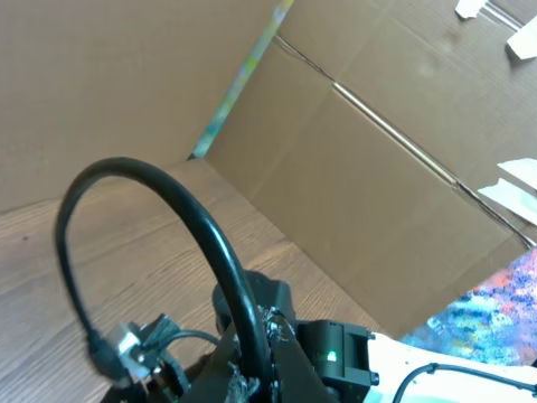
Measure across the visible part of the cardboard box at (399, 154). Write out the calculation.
True size ≈ 69.4 cm
Edge pixels: (307, 252), (504, 45)
Size in the image = √((504 - 307)² + (252 - 45)²) = 286 px
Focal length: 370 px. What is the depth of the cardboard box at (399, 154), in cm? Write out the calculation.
Depth = focal length × true size / size in the image = 370 × 69.4 / 286 = 89.8 cm
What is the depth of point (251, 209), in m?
1.125
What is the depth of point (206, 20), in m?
0.745
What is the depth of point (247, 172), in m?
1.133
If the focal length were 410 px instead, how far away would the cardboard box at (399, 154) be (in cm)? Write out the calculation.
Depth = focal length × true size / size in the image = 410 × 69.4 / 286 = 99.5 cm
